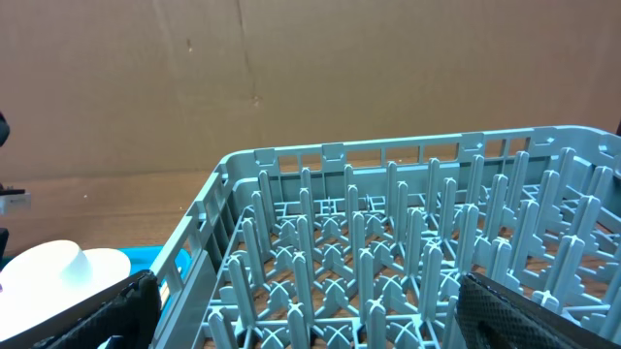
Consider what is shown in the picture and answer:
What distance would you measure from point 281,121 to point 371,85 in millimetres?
179

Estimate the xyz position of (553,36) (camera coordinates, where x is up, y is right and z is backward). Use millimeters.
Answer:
(228, 408, -518)

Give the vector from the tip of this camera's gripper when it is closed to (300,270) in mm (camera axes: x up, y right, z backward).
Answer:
(-42, -6, -153)

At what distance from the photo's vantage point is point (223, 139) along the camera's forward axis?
0.629 metres

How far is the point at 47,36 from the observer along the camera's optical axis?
1.855 ft

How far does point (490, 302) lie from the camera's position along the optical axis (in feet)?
0.259

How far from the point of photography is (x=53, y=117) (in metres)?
0.633

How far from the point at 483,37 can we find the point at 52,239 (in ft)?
2.499

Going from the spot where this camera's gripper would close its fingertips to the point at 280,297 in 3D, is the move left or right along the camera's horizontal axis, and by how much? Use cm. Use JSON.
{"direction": "left", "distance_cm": 2.5}

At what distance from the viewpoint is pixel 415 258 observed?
313 mm

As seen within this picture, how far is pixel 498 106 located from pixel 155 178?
2.231 ft

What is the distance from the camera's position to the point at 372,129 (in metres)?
0.605

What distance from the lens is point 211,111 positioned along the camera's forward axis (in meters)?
0.606

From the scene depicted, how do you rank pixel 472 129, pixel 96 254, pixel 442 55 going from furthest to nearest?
pixel 472 129 > pixel 442 55 > pixel 96 254

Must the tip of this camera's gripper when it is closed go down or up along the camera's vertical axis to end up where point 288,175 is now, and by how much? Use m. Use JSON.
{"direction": "up", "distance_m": 0.031}

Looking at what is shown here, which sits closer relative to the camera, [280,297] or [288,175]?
[280,297]

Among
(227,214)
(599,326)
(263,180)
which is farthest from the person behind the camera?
(263,180)

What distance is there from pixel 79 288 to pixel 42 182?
56.0 centimetres

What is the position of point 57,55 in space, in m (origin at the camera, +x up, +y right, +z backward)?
(0.219, -0.464, -0.579)

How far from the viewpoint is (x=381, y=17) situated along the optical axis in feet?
1.710

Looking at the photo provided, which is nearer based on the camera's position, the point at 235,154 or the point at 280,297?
the point at 280,297

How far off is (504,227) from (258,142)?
0.437 meters

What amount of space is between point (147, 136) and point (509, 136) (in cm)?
63.2

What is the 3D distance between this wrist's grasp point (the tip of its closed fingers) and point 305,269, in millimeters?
158

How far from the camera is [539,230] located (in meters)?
0.368

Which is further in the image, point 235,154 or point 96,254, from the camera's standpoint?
point 235,154

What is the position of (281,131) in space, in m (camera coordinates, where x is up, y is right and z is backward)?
(0.082, -0.050, -0.615)
